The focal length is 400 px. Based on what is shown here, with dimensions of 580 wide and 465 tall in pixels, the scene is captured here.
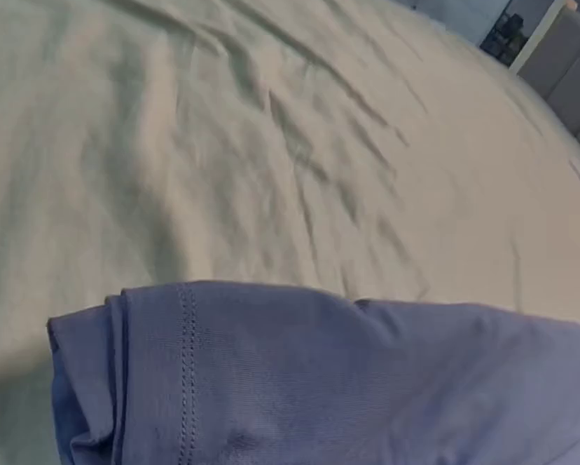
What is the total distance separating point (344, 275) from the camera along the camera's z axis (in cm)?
19.2

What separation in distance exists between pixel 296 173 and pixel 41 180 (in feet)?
0.429

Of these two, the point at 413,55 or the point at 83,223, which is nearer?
the point at 83,223

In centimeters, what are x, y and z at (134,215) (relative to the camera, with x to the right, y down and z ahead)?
(-6.3, -0.9, 15.9)

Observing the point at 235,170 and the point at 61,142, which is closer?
the point at 61,142

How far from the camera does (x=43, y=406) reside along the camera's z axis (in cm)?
10.0

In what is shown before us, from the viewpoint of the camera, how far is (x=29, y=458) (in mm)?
88

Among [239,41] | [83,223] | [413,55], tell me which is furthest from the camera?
[413,55]

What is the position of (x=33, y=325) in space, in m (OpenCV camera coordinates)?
(-0.086, 0.029, 0.114)

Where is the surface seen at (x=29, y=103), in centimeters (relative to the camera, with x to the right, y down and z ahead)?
(-13.1, -8.0, 18.3)

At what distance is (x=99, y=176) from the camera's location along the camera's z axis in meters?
0.166

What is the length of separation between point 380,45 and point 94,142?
1.485 feet

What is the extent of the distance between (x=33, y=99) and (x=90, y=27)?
0.380ft

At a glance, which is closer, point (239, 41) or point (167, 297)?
point (167, 297)

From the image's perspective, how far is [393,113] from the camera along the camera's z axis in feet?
1.161

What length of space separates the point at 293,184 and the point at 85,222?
10.9 cm

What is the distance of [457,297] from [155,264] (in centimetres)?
17.2

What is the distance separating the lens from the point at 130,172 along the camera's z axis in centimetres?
17.5

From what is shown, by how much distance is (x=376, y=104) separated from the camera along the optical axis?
0.349m

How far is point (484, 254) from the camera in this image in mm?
278

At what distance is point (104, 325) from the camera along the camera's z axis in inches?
4.28

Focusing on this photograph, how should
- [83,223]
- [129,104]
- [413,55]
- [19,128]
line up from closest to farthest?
[83,223], [19,128], [129,104], [413,55]

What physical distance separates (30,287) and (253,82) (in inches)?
8.36
